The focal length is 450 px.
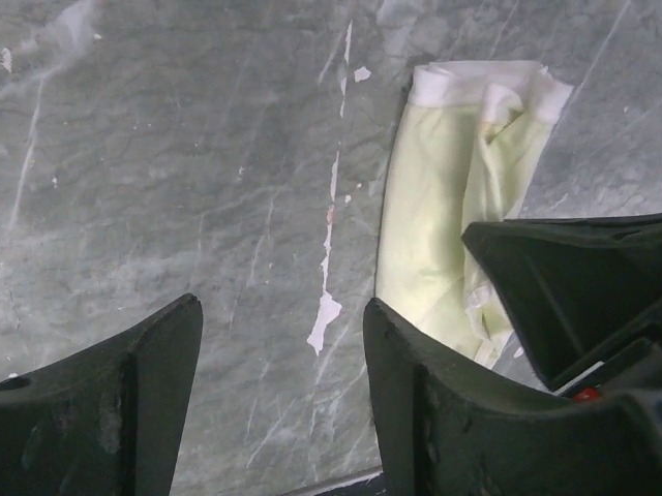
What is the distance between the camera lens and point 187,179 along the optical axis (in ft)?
0.630

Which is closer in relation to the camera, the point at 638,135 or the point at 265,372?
the point at 265,372

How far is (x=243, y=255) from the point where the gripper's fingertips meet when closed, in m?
0.074

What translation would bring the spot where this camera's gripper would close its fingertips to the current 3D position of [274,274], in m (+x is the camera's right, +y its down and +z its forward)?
(-0.012, -0.005, 0.079)

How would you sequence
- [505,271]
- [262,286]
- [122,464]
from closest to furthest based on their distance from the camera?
1. [122,464]
2. [505,271]
3. [262,286]

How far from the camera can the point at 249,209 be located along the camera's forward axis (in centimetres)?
21.0

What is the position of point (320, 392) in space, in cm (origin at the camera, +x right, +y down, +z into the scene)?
(-0.7, 8.7, 26.9)

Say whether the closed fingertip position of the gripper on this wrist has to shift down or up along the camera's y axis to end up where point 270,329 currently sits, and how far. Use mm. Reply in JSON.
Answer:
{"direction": "down", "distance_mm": 25}

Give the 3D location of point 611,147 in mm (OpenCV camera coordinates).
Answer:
(188, -68, 313)

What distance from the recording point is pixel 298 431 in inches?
10.71

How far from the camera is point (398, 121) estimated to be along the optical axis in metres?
0.231

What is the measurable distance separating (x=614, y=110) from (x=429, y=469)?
1.015 ft

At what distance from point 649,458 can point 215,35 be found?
0.190 meters

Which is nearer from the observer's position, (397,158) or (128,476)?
(128,476)

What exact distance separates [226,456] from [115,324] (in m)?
0.108

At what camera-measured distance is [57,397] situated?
6.3cm

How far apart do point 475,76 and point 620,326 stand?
13.8 cm

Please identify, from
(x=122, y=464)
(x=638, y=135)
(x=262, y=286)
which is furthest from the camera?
(x=638, y=135)

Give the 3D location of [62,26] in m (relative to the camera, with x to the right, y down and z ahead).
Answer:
(-0.097, -0.080, 0.153)

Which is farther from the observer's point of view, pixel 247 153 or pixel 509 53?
pixel 509 53

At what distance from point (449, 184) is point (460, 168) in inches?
0.39

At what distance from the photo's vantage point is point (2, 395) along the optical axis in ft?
0.203

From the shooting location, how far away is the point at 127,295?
196 millimetres

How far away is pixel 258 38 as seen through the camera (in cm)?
18.6

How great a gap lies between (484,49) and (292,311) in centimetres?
17.2

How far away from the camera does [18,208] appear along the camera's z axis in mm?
165

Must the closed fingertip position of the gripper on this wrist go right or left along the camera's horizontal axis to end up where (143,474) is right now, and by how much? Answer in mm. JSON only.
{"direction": "left", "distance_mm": 23}
